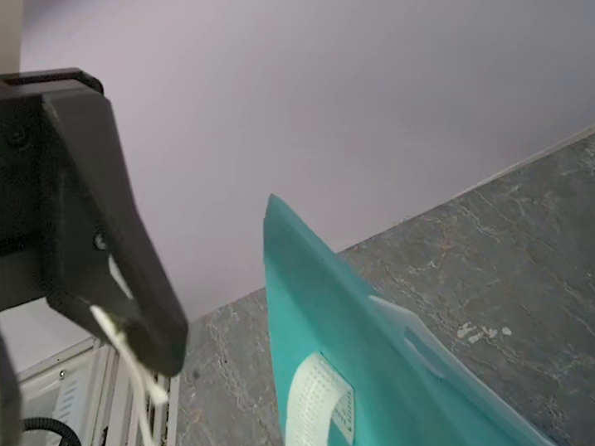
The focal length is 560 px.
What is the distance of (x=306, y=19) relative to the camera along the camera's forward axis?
52.0 cm

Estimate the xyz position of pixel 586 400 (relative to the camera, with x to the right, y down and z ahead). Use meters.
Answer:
(0.173, 0.105, 0.407)

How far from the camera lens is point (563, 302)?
1.525 ft

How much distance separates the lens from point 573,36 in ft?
1.86

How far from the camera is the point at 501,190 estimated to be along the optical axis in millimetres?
576

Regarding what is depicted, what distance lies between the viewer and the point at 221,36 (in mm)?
514

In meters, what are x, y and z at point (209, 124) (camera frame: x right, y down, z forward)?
(-0.091, -0.092, 0.553)

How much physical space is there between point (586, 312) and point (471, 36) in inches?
9.50

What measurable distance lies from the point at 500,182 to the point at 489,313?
5.76 inches

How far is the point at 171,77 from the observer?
52.5 centimetres

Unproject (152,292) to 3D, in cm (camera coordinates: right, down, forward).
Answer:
(-3.4, 1.5, 12.5)

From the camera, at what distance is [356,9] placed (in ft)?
1.72

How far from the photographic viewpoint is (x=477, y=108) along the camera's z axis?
58.3 cm

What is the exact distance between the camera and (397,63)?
1.810ft
